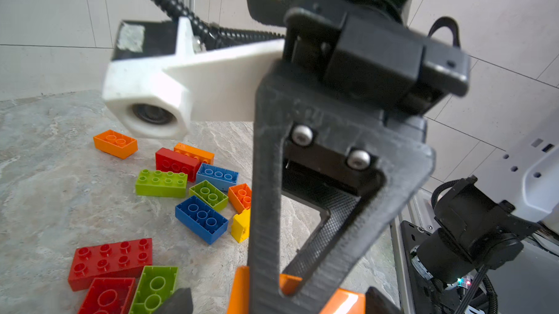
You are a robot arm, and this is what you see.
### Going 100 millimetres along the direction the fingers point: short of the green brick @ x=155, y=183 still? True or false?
true

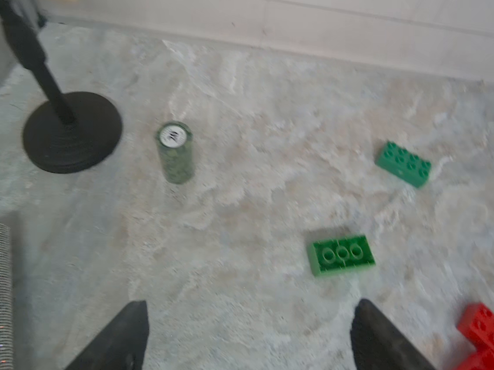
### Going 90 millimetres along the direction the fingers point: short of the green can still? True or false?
true

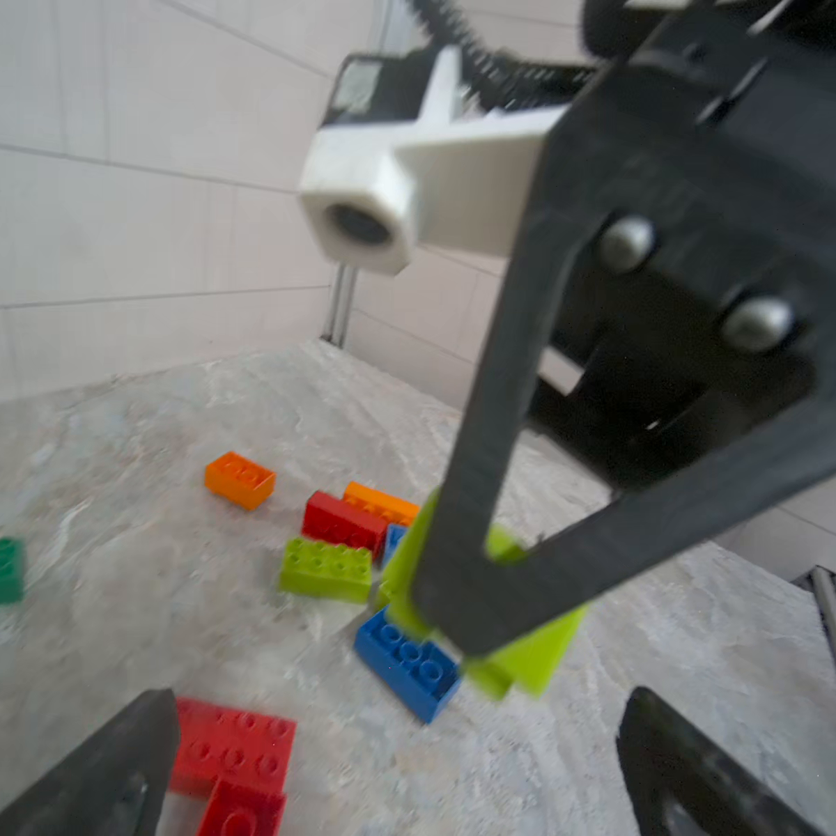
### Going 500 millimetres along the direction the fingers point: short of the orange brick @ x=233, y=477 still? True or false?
false

